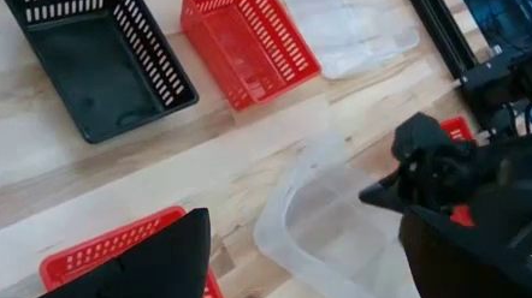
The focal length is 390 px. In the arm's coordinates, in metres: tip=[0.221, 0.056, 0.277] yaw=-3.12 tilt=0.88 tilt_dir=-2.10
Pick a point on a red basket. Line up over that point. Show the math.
Red basket: at (241, 33)
Spot straight below the gripper: (107, 280)
Error right in the picture ≈ 0.118 m
Error up in the picture ≈ 0.307 m
Picture right, in the arm's axes = (cos(yaw), sin(yaw)) = (cos(-3.12), sin(-3.12)) = (-1.000, -0.022)
Picture up, in the arm's axes = (-sin(yaw), cos(yaw)) = (0.022, -1.000)
Move = error right · picture right + error up · picture up = 0.118 · (-1.000, -0.022) + 0.307 · (0.022, -1.000) = (-0.111, -0.310) m
Goal = tip + move = (0.221, 0.056) + (-0.111, -0.310) = (0.110, -0.254) m
Length of the move = √((-0.111)² + (-0.310)²) = 0.329 m
Lined up before the move (within 0.02 m)? 0.329 ≥ 0.02, so no
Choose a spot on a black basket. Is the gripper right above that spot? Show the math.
Black basket: at (81, 13)
Spot straight below the gripper: (107, 280)
Error right in the picture ≈ -0.063 m
Error up in the picture ≈ 0.258 m
Picture right, in the arm's axes = (cos(yaw), sin(yaw)) = (cos(-3.12), sin(-3.12)) = (-1.000, -0.022)
Picture up, in the arm's axes = (-sin(yaw), cos(yaw)) = (0.022, -1.000)
Move = error right · picture right + error up · picture up = -0.063 · (-1.000, -0.022) + 0.258 · (0.022, -1.000) = (0.069, -0.257) m
Goal = tip + move = (0.221, 0.056) + (0.069, -0.257) = (0.290, -0.201) m
Length of the move = √(0.069² + (-0.257)²) = 0.266 m
Lined up (within 0.02 m)? 0.266 ≥ 0.02, so no
